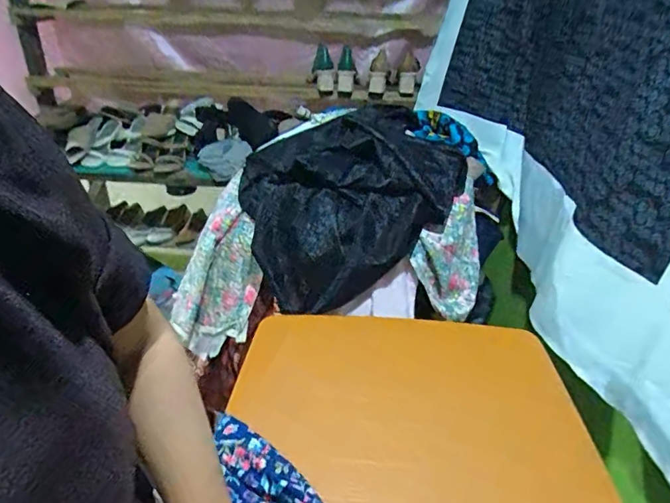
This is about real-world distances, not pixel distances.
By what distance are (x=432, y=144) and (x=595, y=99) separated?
317 mm

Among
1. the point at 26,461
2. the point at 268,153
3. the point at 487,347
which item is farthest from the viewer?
the point at 268,153

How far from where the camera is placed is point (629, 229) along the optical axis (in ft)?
2.113

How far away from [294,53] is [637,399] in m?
1.293

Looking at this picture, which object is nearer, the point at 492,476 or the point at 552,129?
the point at 492,476

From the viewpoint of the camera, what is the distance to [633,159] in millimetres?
622

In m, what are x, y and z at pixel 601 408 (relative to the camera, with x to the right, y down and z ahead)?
(0.452, 0.266, 0.745)

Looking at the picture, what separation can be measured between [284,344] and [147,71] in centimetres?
129.6

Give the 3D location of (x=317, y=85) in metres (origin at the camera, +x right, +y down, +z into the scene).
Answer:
(-0.055, -0.522, 1.384)

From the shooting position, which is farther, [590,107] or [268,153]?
[268,153]

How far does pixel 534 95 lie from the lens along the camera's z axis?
1091mm

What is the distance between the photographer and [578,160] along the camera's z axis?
0.847 meters

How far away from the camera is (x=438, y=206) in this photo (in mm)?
894

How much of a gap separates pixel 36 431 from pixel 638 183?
0.721 m

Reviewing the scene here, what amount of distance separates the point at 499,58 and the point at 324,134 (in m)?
0.579

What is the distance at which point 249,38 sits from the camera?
1.480 m

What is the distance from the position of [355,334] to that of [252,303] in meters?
0.349

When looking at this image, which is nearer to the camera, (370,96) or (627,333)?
(627,333)

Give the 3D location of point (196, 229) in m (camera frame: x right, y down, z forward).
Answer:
(-0.601, -0.094, 1.907)

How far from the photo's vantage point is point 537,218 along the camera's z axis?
1067 millimetres

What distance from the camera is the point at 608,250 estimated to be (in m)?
0.687

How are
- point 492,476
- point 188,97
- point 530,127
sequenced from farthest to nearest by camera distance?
point 188,97
point 530,127
point 492,476

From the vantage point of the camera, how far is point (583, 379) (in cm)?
78.8
